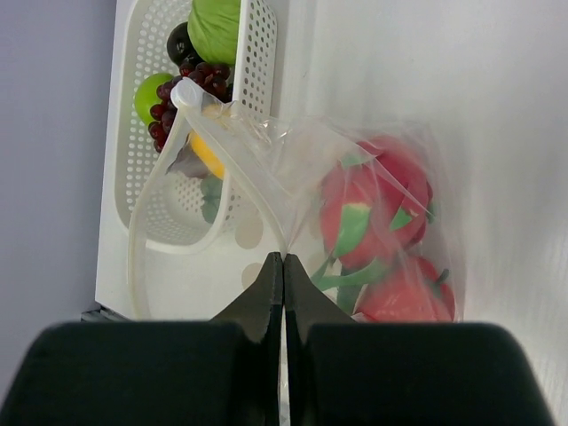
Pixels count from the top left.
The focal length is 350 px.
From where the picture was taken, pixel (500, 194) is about 293 millimeters away.
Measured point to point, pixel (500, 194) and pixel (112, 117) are 672 millimeters apart.
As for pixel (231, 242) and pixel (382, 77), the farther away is pixel (231, 242).
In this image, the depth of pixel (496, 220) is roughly 294 millimeters.
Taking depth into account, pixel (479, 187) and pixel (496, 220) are 31 millimeters apart.
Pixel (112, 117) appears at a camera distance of 675 millimeters.
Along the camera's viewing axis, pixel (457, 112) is 313 millimeters out.
